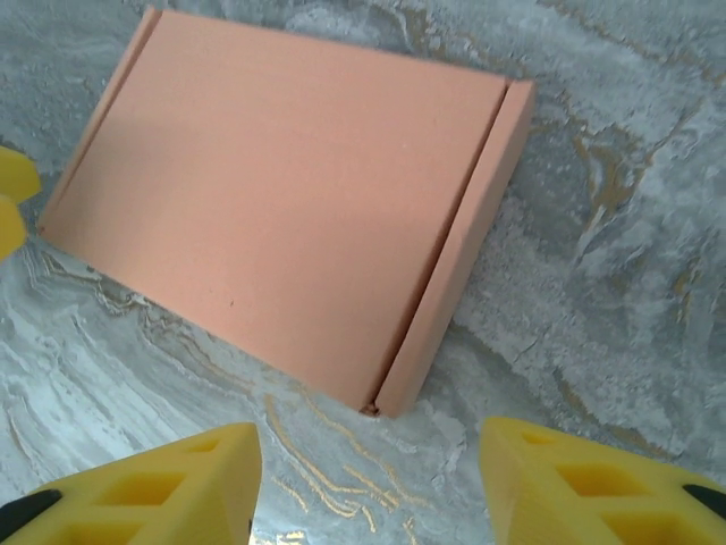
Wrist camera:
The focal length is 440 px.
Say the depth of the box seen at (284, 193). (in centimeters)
14 centimeters
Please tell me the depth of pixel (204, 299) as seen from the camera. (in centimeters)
14 centimeters
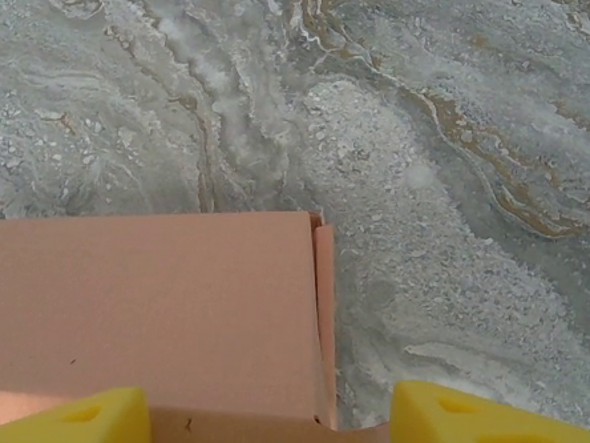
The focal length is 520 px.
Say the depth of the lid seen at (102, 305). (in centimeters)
13 centimeters
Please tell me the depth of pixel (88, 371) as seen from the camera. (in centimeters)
10 centimeters
